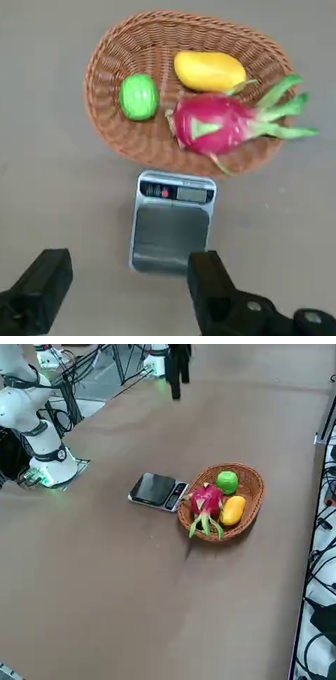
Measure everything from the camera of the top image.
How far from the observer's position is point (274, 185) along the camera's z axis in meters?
0.54

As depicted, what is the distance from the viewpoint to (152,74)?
0.48m

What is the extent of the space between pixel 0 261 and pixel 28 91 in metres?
0.36

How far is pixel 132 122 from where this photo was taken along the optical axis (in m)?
0.50

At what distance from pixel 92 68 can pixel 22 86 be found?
166mm

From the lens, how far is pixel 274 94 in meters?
0.42

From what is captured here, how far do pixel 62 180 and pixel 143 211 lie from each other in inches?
6.70

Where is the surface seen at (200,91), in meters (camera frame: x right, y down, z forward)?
(0.057, -0.133, 0.478)

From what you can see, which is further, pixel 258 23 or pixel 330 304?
pixel 330 304

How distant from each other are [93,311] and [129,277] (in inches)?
4.53

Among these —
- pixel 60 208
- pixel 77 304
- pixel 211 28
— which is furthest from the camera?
pixel 77 304

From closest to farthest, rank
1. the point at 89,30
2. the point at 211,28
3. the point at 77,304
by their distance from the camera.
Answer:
the point at 211,28 → the point at 89,30 → the point at 77,304

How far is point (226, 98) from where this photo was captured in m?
0.41

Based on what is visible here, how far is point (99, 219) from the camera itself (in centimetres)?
53.5

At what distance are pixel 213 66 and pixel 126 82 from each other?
0.456 ft

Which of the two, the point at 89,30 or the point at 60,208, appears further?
the point at 60,208

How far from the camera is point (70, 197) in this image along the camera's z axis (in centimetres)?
52.5

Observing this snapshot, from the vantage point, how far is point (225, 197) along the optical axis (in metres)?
0.54

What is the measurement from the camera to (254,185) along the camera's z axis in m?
0.53

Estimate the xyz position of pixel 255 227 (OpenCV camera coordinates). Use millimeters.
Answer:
(172, 118, 548)

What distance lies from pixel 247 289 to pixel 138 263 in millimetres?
239

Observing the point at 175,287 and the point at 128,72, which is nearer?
the point at 128,72

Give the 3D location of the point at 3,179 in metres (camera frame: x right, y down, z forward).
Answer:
(-0.326, 0.023, 0.515)
